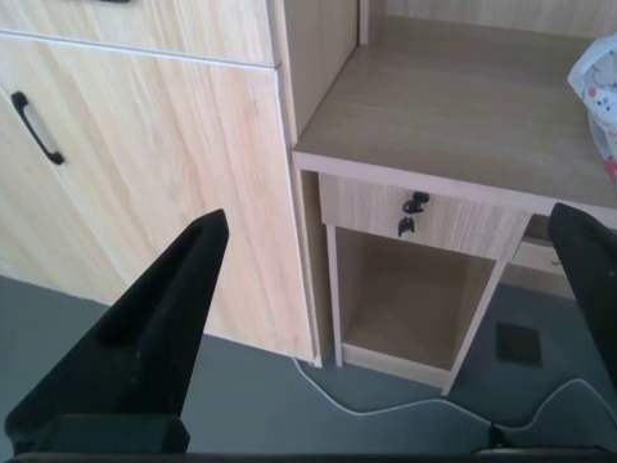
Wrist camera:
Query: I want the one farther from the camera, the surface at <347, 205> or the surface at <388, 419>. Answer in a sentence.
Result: That's the surface at <388, 419>.
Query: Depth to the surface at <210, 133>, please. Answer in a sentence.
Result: I'd estimate 60.2 centimetres.
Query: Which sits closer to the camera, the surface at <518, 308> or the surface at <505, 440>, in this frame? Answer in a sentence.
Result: It looks like the surface at <505, 440> is nearer.
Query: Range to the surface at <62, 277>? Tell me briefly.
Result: Approximately 123.0 centimetres.
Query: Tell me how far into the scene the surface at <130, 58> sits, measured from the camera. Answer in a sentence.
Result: I'd say 55.9 centimetres.
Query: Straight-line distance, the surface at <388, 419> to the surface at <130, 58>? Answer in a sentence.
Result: That's roughly 88.3 centimetres.
